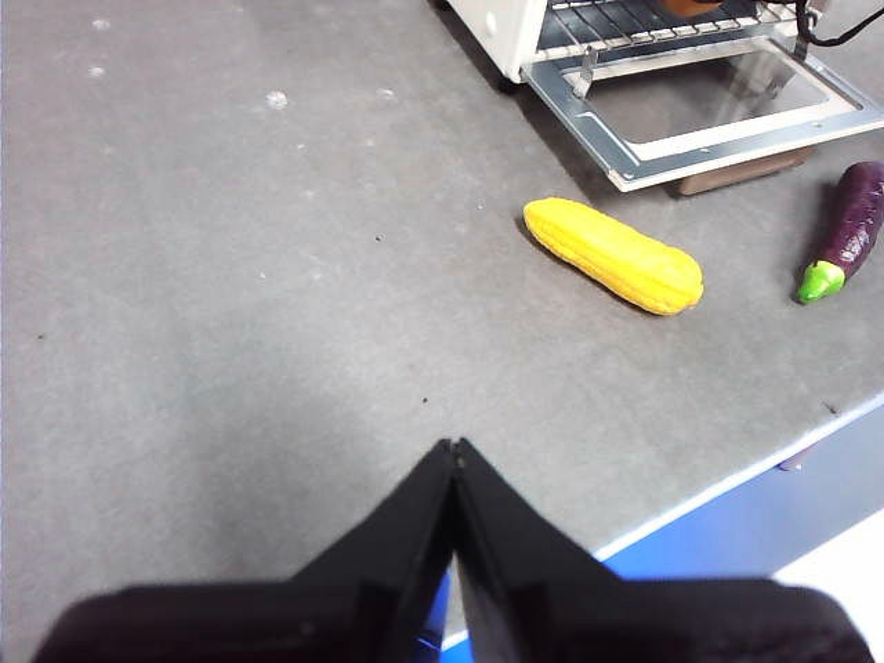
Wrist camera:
Determine the physical width of the yellow ridged cob.
(A) 6.7 centimetres
(B) 4.3 centimetres
(C) 2.7 centimetres

(B) 4.3 centimetres

length the yellow ridged cob please
(A) 13.5 centimetres
(B) 6.9 centimetres
(C) 1.8 centimetres
(D) 3.6 centimetres

(A) 13.5 centimetres

What's the depth to the yellow ridged cob?
(A) 82.1 centimetres
(B) 20.9 centimetres
(C) 41.4 centimetres
(D) 162.5 centimetres

(C) 41.4 centimetres

Estimate how far the yellow ridged cob seen at (649, 272) lies from the eggplant seen at (858, 221) in the physical scene.
(A) 19.3 centimetres
(B) 11.9 centimetres

(A) 19.3 centimetres

